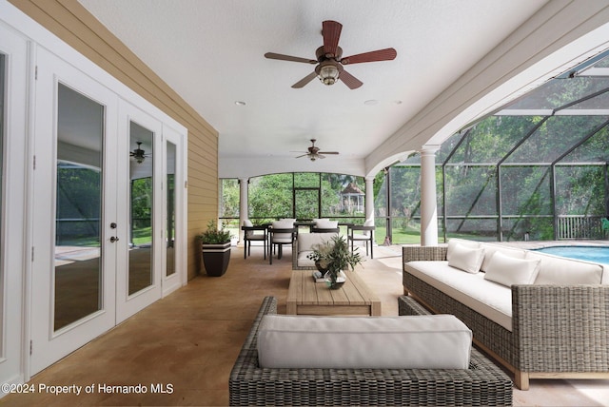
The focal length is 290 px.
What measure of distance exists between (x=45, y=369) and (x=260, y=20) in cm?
330

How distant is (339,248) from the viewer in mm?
2854

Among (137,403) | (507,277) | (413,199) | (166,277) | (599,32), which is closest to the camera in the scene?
(137,403)

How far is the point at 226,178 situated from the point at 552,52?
351 inches

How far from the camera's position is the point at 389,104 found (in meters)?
4.77

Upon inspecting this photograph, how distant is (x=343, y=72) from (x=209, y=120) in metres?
3.52

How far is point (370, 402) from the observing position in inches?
34.7

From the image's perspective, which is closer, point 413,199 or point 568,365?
point 568,365

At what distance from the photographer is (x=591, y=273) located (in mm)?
2025

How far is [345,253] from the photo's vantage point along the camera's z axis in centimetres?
285

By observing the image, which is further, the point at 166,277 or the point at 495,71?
the point at 166,277

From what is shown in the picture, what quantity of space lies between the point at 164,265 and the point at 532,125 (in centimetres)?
880

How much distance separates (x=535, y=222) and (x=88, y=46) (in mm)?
10433

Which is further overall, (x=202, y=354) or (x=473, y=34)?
(x=473, y=34)

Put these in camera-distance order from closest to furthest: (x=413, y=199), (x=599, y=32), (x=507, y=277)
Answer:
(x=599, y=32), (x=507, y=277), (x=413, y=199)

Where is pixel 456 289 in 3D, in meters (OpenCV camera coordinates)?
(1.38, 0.78, 2.68)

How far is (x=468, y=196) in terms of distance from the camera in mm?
8883

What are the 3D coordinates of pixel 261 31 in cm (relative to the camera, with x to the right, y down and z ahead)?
(-41, -165, 282)

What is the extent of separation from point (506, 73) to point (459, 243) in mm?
1966

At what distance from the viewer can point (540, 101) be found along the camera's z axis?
6.25 meters

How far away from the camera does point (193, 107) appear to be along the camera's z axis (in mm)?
4941

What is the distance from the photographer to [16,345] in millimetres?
1988

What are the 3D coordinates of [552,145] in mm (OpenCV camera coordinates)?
(6512, -1537, 7727)
